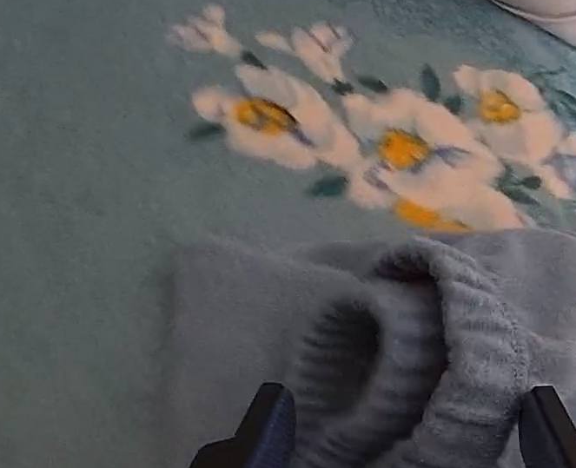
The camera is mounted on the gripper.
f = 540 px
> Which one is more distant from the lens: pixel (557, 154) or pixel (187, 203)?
Of pixel (557, 154) and pixel (187, 203), the camera is farther from pixel (557, 154).
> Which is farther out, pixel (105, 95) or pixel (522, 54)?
Between pixel (522, 54) and pixel (105, 95), the one that lies farther from the camera is pixel (522, 54).
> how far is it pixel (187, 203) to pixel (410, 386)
Measured in 3D, the distance from pixel (187, 203) to pixel (410, 386) is 11.0cm.
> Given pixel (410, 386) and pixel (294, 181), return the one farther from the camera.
Comparing pixel (294, 181) and pixel (410, 386), the more distant object is pixel (294, 181).
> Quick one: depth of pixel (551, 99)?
From the viewpoint of this photo, pixel (551, 99) is 29.7cm away.
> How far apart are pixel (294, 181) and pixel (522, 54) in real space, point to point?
The estimated distance from pixel (522, 54) to pixel (294, 181) is 19.4cm.
